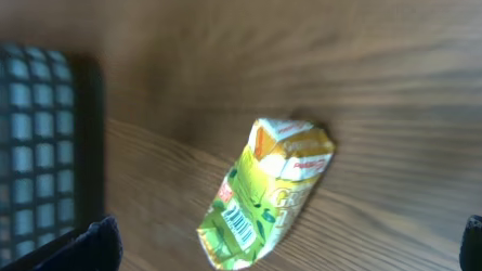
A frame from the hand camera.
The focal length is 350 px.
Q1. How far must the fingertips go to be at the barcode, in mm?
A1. 186mm

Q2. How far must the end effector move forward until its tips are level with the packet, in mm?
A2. 127mm

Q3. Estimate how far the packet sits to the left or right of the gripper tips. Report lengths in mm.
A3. Left: 11mm

